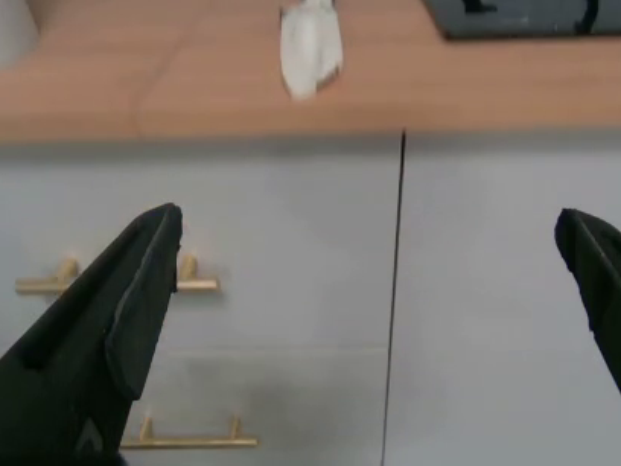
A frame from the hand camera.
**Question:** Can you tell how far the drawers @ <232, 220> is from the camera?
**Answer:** Around 0.359 m

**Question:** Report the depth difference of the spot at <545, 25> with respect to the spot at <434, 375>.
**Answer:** Around -0.131 m

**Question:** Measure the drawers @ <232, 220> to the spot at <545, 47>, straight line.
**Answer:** Around 0.258 m

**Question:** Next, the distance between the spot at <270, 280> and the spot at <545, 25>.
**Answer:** Around 0.294 m

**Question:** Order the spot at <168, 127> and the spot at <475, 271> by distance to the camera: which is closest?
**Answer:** The spot at <168, 127>

